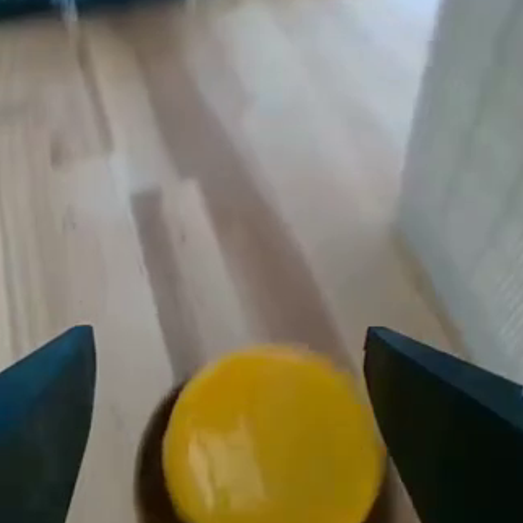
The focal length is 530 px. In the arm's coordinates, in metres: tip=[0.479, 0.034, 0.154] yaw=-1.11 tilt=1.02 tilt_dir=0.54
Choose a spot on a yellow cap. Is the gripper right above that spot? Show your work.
Yellow cap: pixel (275, 440)
Going straight down, the gripper lands at: (242, 382)
Gap right in the picture ≈ 0.007 m
Gap up in the picture ≈ -0.013 m
Picture right, in the arm's axes = (cos(yaw), sin(yaw)) = (cos(-1.11), sin(-1.11)) = (0.445, -0.896)
Picture up, in the arm's axes = (-sin(yaw), cos(yaw)) = (0.896, 0.445)
Move = gap right × picture right + gap up × picture up = 0.007 × (0.445, -0.896) + (-0.013) × (0.896, 0.445) = (-0.009, -0.012) m
Target = tip + move = (0.479, 0.034) + (-0.009, -0.012) = (0.470, 0.022) m
Distance to move = √((-0.009)² + (-0.012)²) = 0.015 m
Lined up (within 0.02 m)? 0.015 < 0.02, so yes
